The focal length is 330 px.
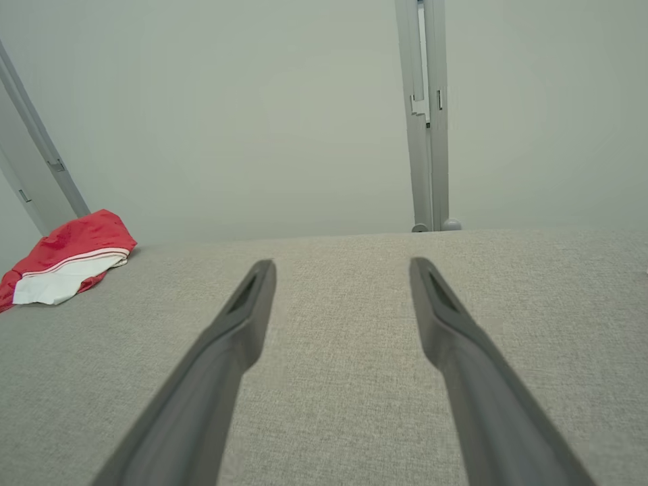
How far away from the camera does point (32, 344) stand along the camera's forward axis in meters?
0.376

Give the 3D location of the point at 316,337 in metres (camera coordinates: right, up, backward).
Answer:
(-0.006, -0.082, -0.289)

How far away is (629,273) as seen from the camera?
287mm

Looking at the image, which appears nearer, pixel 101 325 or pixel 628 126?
pixel 101 325

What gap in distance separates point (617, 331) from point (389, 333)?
0.546ft

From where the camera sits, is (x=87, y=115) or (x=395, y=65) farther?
(x=87, y=115)

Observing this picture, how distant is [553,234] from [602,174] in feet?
1.111

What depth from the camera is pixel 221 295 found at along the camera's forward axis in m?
0.380

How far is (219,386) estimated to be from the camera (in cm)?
7.0

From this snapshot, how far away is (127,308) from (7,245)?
70.8cm

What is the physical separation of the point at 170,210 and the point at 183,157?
17.0 centimetres

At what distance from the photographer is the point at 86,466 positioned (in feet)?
0.756

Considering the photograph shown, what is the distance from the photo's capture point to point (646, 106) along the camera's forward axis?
0.514 metres

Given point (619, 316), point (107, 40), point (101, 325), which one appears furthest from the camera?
point (107, 40)

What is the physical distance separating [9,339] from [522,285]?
580 millimetres

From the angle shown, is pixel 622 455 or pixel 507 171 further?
pixel 507 171

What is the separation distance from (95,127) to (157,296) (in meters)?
0.695

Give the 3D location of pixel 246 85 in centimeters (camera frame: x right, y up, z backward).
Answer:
(-16.2, 32.8, -69.3)

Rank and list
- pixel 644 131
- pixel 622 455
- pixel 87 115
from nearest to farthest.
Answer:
pixel 622 455, pixel 644 131, pixel 87 115

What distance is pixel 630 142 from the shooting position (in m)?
0.546

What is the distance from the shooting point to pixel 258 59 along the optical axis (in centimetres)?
66.0

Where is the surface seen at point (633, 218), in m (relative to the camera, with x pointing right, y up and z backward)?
(0.582, 0.046, -0.599)

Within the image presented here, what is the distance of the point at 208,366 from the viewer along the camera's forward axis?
72 millimetres
